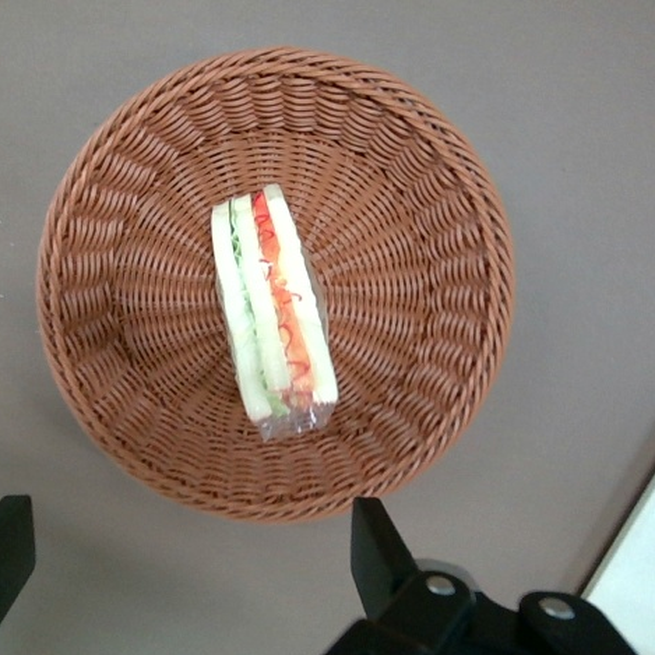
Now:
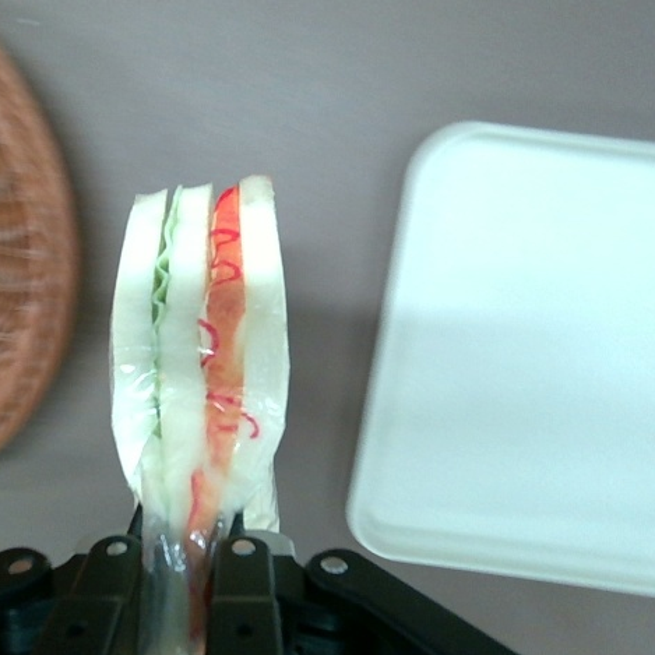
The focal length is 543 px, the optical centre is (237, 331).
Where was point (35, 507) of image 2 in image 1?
[314, 546]
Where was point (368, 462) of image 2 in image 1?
[602, 577]
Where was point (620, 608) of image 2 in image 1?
out of view
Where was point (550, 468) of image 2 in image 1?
out of view
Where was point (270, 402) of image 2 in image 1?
moved
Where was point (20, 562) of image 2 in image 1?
on the gripper
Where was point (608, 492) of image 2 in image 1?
out of view
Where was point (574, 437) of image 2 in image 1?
out of view
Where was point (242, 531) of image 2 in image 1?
on the gripper
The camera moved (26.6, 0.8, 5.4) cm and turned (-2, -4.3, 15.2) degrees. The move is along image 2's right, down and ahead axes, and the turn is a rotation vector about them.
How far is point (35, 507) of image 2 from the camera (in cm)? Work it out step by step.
Same point in image 1: (314, 546)
Lens distortion: small
Corrected for the turn = (314, 546) rotated by (2, 4.3, -15.2) degrees = (406, 495)
Shift in x = 406 − 35 = 371 px
Pixels from centre = 406 − 237 = 169 px
Depth = (focal length × move right − pixels from centre × move ahead) ÷ shift = (543 × 26.6 − 169 × 5.4) ÷ 371 = (14443.8 − 912.6) ÷ 371 = 13531.2 ÷ 371 = 36.5 cm
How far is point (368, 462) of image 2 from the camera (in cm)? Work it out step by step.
Same point in image 1: (602, 577)
Lens distortion: small
Corrected for the turn = (602, 577) rotated by (2, 4.3, -15.2) degrees = (712, 455)
Shift in x = 712 − 368 = 344 px
Pixels from centre = 712 − 237 = 475 px
Depth = (focal length × move right − pixels from centre × move ahead) ÷ shift = (543 × 26.6 − 475 × 5.4) ÷ 344 = (14443.8 − 2565) ÷ 344 = 11878.8 ÷ 344 = 34.5 cm
